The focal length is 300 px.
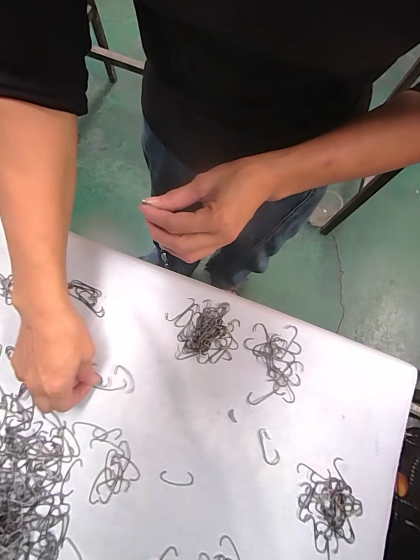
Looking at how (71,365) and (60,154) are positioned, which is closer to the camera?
(60,154)

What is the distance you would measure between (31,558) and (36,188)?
14.75 inches

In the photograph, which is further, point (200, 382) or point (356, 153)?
point (200, 382)

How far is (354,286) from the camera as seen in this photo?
47.38 inches

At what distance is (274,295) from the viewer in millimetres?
1253

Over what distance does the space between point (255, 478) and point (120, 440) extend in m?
0.157

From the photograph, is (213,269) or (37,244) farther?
(213,269)

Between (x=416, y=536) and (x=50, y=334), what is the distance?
0.562 meters

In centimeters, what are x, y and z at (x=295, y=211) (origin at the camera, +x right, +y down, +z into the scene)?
(14.0, -11.2, 47.7)

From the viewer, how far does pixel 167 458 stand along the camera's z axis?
13.49 inches

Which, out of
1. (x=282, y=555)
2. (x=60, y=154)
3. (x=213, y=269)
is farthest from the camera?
(x=213, y=269)

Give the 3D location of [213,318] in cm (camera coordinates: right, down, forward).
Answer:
(0.4, 4.7, 37.3)

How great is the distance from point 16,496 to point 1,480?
0.024 metres

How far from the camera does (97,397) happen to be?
354 mm

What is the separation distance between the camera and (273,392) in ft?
1.188

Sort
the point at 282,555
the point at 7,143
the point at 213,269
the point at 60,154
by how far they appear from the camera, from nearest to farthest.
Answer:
the point at 7,143, the point at 60,154, the point at 282,555, the point at 213,269

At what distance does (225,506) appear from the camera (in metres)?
0.336

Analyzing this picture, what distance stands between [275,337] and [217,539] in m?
0.221

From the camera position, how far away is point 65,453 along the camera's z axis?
342mm

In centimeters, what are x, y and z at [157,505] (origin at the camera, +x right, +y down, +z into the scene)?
(-5.7, 24.3, 33.3)

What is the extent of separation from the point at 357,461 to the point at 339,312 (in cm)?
89.5

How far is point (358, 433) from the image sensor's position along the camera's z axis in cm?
35.5

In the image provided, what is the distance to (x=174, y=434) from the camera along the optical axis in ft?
1.140
